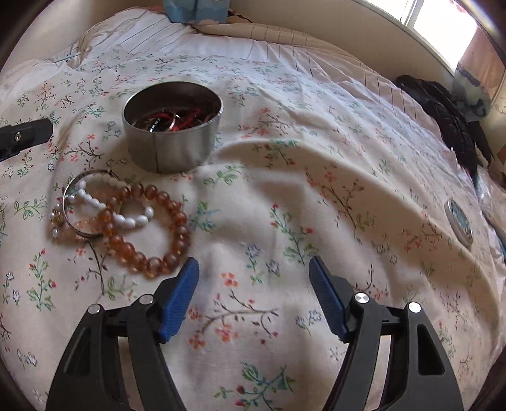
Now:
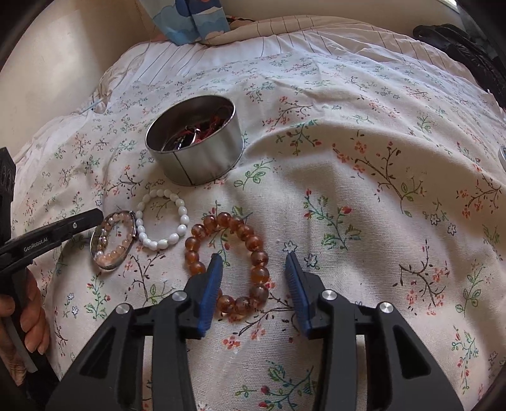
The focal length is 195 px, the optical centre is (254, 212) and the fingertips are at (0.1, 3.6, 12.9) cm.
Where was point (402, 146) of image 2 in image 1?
[366, 184]
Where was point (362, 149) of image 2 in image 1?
[330, 179]
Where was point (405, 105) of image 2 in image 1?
[372, 146]
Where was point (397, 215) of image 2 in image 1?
[350, 241]
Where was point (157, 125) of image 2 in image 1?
[137, 98]
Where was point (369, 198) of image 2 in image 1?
[329, 223]
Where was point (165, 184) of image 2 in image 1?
[128, 165]
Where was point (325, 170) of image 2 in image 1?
[295, 190]
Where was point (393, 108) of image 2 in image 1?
[361, 146]
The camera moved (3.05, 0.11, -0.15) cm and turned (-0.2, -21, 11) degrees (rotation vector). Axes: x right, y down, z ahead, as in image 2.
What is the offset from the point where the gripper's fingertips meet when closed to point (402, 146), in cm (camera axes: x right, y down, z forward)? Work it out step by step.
Same point in image 1: (366, 184)
Lens distortion: too large to triangulate
Depth by eye ~ 11.3 cm
Right of the camera ~ 11.6 cm
Down from the camera ~ -5.2 cm
Offset = (right, down, depth) - fingertips = (11.6, -5.2, 11.3) - (0.1, 3.6, 12.9) = (11.5, -8.8, -1.6) cm
Is that point where the fingertips would close? no
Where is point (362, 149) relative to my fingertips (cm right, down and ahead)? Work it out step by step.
Same point in image 1: (330, 179)
Lens distortion: too large to triangulate
Depth by eye ~ 13.2 cm
Right of the camera ~ 8.6 cm
Down from the camera ~ -5.0 cm
Offset = (right, down, depth) - fingertips = (8.6, -5.0, 13.2) - (0.1, 3.6, 12.9) = (8.5, -8.6, 0.3) cm
Is that point where the fingertips would close? no
